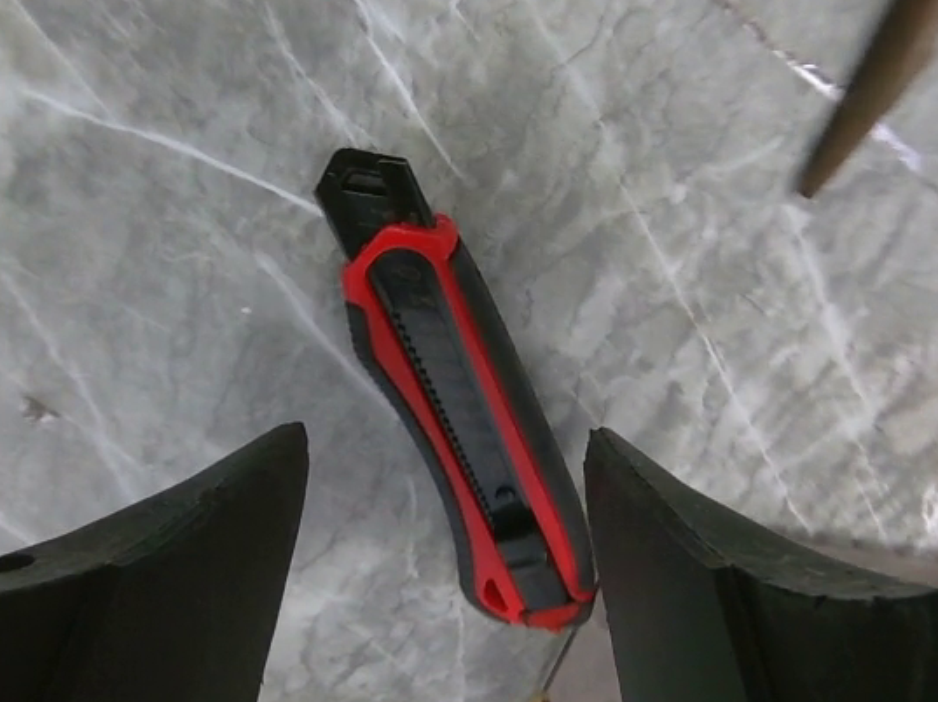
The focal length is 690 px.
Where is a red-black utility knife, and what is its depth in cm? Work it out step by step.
Location: (462, 400)
Edge pixels: (398, 415), (519, 360)
Apparent size = sqrt((519 - 398)^2 + (415 - 360)^2) = 133 px
Real size: about 3.2 cm
Depth = focal length * real size / apparent size = 690 * 3.2 / 133 = 16.6 cm
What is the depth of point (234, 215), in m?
0.15
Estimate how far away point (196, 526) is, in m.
0.09
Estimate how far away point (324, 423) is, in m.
0.19
